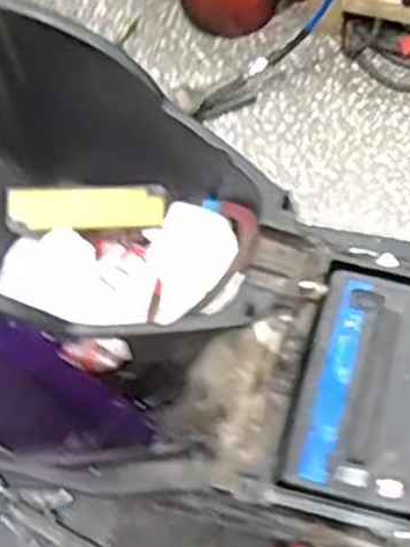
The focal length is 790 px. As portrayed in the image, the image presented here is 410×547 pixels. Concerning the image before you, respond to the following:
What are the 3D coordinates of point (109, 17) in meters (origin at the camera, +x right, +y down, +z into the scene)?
(-0.206, -0.566, 1.825)

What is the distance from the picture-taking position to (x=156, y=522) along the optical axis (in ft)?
3.480

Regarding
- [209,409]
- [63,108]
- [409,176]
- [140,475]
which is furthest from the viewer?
[409,176]

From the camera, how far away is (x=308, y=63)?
1.700 metres

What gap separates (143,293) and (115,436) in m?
0.165

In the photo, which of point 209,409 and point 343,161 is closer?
point 209,409

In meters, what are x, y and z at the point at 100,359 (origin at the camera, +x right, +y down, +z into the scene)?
(-0.103, 0.087, 0.811)

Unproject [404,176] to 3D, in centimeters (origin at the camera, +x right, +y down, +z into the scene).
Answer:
(41.3, -20.0, 160.3)

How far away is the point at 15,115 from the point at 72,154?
75 millimetres

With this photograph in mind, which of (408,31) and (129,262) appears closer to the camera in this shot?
(129,262)

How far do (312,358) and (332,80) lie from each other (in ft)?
2.840

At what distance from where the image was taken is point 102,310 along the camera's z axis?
2.765 ft

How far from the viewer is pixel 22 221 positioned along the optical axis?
2.776 feet

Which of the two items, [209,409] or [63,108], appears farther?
[209,409]

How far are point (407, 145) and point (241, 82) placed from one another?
0.374 metres

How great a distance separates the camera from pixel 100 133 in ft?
2.809

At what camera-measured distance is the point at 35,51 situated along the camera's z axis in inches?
30.51

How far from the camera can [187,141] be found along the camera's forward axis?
0.797 meters

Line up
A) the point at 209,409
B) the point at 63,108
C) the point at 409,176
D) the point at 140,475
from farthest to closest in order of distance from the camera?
1. the point at 409,176
2. the point at 209,409
3. the point at 140,475
4. the point at 63,108

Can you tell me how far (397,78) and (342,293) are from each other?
0.804m

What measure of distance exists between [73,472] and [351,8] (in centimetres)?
112.4

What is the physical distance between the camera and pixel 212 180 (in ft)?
2.685

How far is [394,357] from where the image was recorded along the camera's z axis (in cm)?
98.8
